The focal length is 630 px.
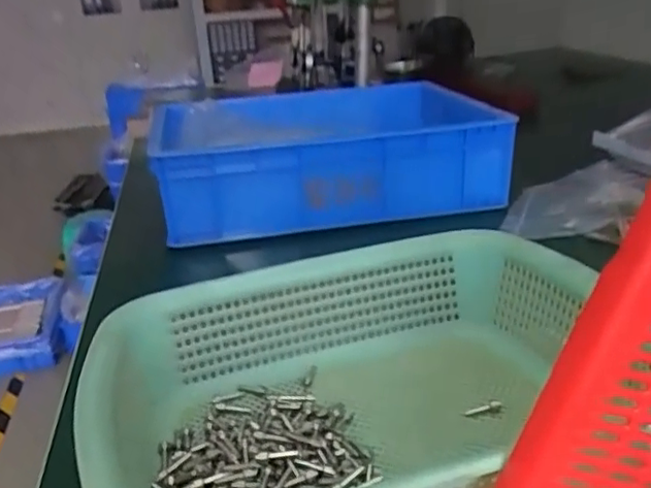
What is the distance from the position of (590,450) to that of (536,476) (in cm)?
2.2

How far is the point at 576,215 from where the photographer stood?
0.65 meters

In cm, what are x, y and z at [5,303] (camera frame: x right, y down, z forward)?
(-86.9, 16.3, 172.4)

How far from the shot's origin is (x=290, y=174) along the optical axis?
64.2cm

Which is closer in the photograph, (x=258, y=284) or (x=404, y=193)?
(x=258, y=284)

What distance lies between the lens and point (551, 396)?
238mm

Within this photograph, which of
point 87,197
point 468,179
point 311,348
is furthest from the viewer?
point 87,197

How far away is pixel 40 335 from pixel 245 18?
135.3 centimetres

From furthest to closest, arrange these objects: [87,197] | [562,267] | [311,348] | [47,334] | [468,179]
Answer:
[87,197], [47,334], [468,179], [311,348], [562,267]

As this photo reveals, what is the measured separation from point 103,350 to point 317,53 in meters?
0.75

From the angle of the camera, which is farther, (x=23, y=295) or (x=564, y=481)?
(x=23, y=295)

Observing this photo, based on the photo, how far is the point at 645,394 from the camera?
0.23 metres

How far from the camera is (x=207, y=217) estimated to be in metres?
0.65

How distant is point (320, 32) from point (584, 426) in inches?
34.04

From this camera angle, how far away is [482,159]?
2.231 feet

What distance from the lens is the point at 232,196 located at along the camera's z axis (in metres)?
0.66

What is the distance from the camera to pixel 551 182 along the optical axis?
0.73 meters

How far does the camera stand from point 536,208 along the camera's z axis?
28.12 inches

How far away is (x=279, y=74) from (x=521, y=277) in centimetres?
86.6

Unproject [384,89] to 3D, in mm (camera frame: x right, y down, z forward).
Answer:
(79, -208, 857)

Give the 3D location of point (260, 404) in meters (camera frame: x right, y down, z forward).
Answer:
(-0.042, 0.105, 0.413)

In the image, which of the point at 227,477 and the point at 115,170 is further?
the point at 115,170

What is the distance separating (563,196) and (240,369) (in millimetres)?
433
